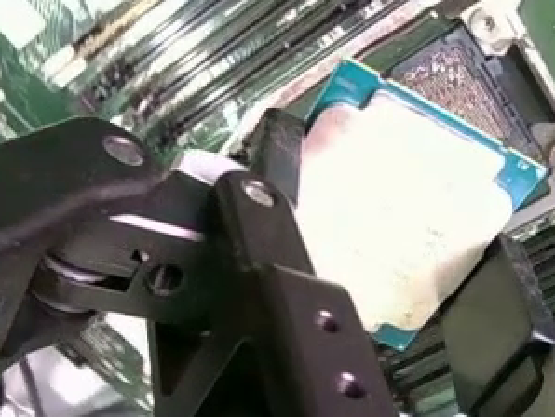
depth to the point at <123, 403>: 29.9 centimeters
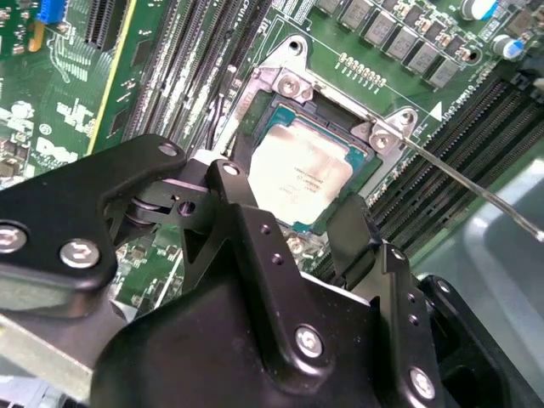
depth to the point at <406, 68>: 13.4 centimeters
